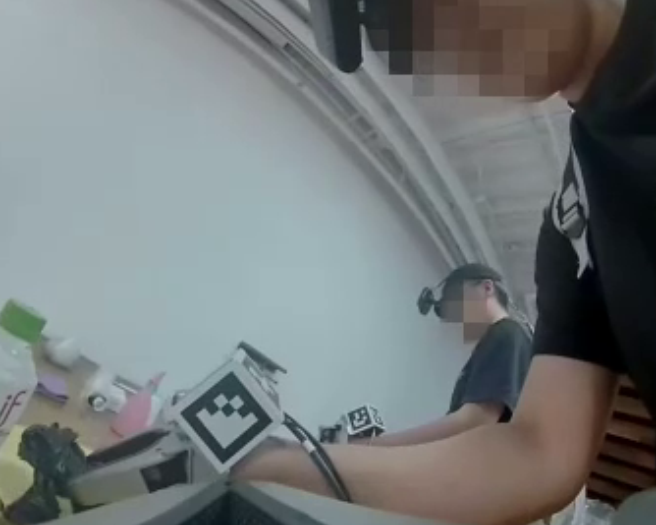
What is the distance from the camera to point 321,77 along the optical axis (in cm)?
178.8

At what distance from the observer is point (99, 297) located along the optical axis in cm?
96.4

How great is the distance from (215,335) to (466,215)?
170.8cm

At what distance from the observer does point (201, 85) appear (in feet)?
4.501

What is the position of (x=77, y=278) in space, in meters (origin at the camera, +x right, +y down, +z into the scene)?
(-0.979, 0.018, 0.914)

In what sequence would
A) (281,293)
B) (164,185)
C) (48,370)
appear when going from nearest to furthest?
(48,370) → (164,185) → (281,293)

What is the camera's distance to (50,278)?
0.837m

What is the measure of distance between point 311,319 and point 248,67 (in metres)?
1.472

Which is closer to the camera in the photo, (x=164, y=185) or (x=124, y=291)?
(x=124, y=291)

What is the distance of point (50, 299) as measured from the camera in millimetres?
827

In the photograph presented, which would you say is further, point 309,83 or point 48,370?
point 309,83

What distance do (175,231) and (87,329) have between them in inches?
23.02

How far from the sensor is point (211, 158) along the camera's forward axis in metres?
1.370

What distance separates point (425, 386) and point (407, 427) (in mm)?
382

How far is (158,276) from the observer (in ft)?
3.758

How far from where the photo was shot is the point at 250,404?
0.644ft

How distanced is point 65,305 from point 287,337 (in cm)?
111.0

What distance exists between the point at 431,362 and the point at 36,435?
2755mm

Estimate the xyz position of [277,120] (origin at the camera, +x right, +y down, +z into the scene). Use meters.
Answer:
(-0.244, -0.805, 1.662)

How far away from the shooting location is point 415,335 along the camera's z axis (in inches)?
93.88

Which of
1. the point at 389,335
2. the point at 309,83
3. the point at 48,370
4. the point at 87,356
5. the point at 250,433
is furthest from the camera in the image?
the point at 389,335

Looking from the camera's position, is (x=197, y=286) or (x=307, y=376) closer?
(x=197, y=286)

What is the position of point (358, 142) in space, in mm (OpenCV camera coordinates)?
(201, -721, 1864)
